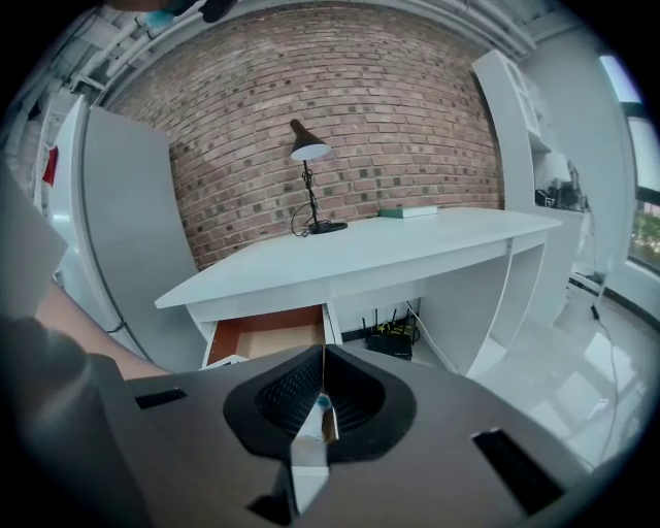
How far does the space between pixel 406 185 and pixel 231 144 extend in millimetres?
920

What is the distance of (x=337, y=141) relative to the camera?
62.9cm

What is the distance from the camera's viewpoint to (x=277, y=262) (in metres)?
0.30

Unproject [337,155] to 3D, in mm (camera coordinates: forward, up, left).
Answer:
(652, 536, -45)

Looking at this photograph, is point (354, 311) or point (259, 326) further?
point (354, 311)

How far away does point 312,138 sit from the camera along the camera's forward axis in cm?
43.2

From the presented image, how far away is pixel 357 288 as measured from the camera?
11.18 inches

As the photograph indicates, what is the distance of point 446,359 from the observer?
1.893 ft

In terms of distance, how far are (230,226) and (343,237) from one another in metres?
0.64

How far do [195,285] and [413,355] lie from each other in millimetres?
976

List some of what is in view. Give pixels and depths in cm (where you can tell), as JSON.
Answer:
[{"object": "black lamp", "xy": [308, 174], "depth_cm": 58.3}, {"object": "flat book", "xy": [408, 211], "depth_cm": 53.0}, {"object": "desk", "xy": [361, 246], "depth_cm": 28.0}, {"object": "grey cabinet", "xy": [125, 226]}, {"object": "drawer", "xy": [265, 336], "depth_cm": 39.4}]

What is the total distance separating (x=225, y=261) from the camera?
449 millimetres

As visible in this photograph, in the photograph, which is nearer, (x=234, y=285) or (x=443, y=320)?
(x=234, y=285)

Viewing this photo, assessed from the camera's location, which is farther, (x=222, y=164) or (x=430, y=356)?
(x=430, y=356)

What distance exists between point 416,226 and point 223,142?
0.93 metres

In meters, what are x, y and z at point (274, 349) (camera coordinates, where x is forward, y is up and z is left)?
(0.362, -0.210, 0.137)

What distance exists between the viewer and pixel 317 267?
23.0 cm

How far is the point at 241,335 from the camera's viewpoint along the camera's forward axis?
404 millimetres
